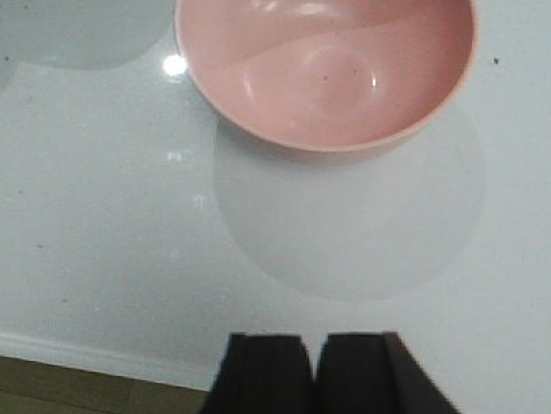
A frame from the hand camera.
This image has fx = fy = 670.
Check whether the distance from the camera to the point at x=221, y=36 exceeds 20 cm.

Yes.

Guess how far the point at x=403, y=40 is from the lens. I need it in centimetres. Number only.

34.4

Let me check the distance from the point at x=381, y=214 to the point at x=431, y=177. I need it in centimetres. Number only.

3.3

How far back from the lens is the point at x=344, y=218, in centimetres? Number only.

32.6

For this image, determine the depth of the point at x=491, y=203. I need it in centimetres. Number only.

32.8

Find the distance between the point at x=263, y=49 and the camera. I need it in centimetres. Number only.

34.1

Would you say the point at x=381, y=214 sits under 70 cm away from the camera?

Yes.

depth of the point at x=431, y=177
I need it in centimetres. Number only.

33.3

